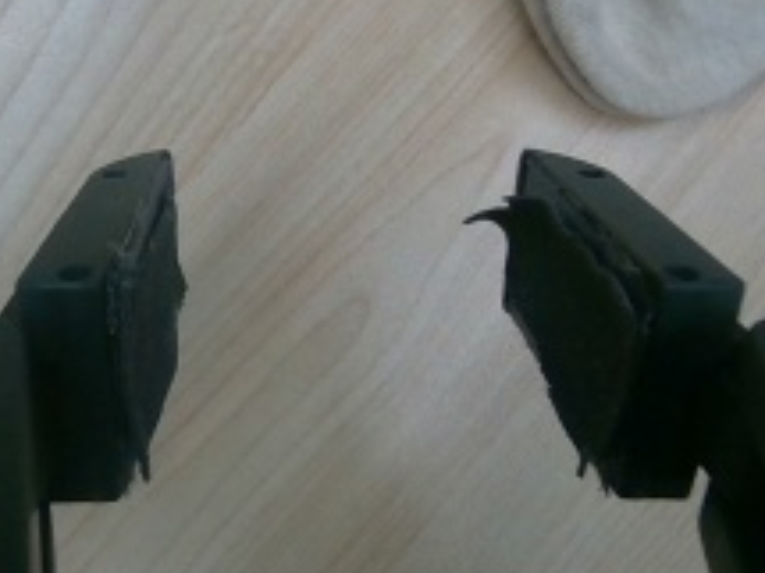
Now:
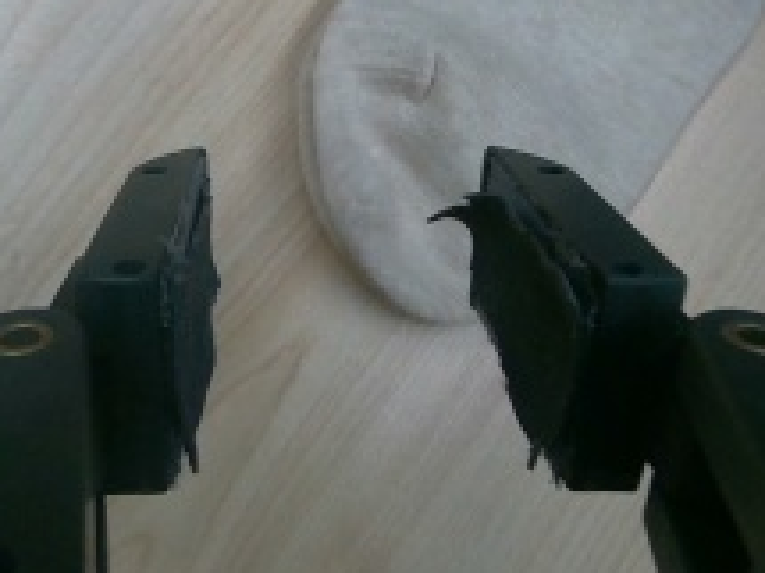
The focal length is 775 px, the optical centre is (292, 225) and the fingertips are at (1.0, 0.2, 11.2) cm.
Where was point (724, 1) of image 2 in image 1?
out of view
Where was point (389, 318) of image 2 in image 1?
[587, 116]
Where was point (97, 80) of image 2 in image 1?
out of view
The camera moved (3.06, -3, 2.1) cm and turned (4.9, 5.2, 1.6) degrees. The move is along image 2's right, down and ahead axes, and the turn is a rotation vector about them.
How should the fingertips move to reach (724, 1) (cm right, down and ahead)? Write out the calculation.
Same point in image 1: out of view, so can't triangulate
Estimated depth: about 18.9 cm
Right of the camera = (x - centre x) * depth / focal length = (724 - 292) * 18.9 / 775 = 10.5 cm
Down from the camera = (y - centre y) * depth / focal length = (1 - 225) * 18.9 / 775 = -5.5 cm
Offset = (right, down, depth) - fingertips = (10.5, -5.5, 18.9) - (1.0, 0.2, 11.2) = (9.5, -5.7, 7.7) cm
Between the fingers? no
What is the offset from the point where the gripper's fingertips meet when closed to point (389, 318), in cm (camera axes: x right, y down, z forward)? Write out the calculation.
Same point in image 1: (587, 116)
Lens distortion: small
Corrected for the turn = (587, 116) rotated by (-4.9, -5.2, -1.6) degrees = (505, 178)
Parallax in y = 178 - 318 = -140 px
Pixels from centre = 178 - 225 = -47 px
Depth = (focal length * move down - pixels from centre * move ahead) / parallax = (775 * (-3) - (-47) * 2.1) / (-140) = (-2325 - (-98.7)) / (-140) = -2226.3 / (-140) = 15.9 cm
Right of the camera = (x - centre x) * depth / focal length = (389 - 292) * 15.9 / 775 = 2.0 cm
Down from the camera = (y - centre y) * depth / focal length = (318 - 225) * 15.9 / 775 = 1.9 cm
Offset = (right, down, depth) - fingertips = (2.0, 1.9, 15.9) - (1.0, 0.2, 11.2) = (1.0, 1.7, 4.7) cm
Between the fingers? no
